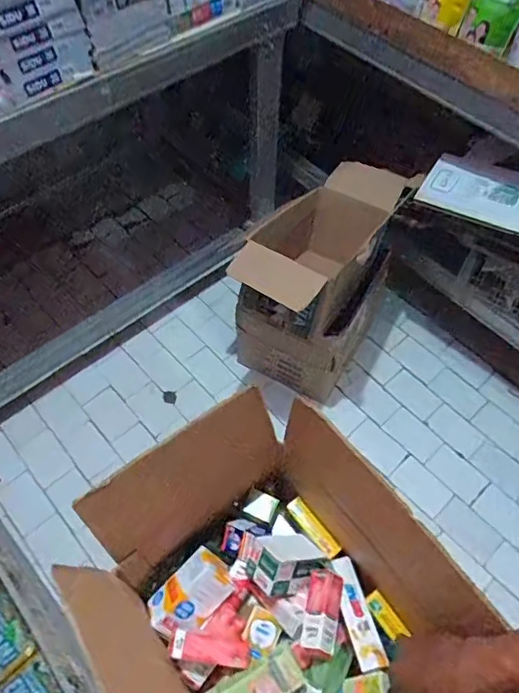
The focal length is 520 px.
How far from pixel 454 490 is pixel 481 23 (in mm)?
1033

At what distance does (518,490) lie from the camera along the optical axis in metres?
1.333

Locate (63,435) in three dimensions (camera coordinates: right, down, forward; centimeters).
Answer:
(-52.8, 24.0, 141.0)

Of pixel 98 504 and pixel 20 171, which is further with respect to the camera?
pixel 20 171

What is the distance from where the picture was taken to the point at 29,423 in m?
1.438

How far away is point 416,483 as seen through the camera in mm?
1341

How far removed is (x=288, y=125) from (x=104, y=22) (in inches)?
26.10

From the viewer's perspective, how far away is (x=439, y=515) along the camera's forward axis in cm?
130.2

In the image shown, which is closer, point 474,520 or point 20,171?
point 474,520

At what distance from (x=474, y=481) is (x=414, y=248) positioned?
24.82 inches

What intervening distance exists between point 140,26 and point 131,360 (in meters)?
0.879

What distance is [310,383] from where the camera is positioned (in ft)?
4.729

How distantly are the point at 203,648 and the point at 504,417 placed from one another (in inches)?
44.18

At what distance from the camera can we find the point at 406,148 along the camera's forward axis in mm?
1316

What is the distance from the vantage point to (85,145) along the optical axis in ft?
5.045

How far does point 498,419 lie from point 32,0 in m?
1.411

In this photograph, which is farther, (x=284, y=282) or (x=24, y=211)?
(x=24, y=211)

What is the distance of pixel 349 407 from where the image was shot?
1450 millimetres

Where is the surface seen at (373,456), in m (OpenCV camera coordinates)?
(0.297, 0.285, 1.359)

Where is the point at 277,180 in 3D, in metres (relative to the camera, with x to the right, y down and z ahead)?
(0.055, -0.518, 1.634)

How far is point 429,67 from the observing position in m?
1.051

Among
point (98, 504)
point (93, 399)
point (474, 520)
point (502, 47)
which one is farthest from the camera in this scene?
point (93, 399)

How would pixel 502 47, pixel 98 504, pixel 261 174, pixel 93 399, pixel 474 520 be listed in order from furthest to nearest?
1. pixel 261 174
2. pixel 93 399
3. pixel 474 520
4. pixel 502 47
5. pixel 98 504
